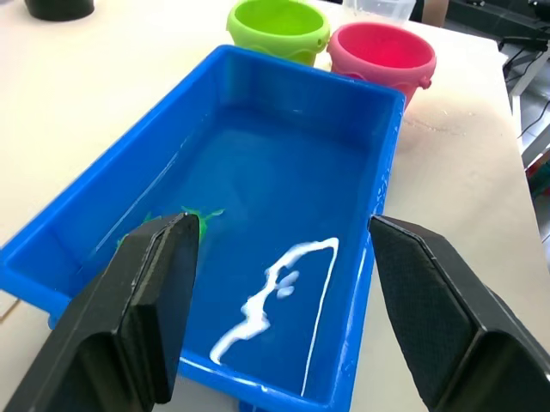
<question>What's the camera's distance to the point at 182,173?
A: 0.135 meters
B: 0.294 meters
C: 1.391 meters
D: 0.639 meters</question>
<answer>B</answer>
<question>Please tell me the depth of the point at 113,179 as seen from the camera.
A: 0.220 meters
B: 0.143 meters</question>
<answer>A</answer>
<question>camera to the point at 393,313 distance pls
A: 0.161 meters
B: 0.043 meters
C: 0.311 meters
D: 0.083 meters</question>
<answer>D</answer>
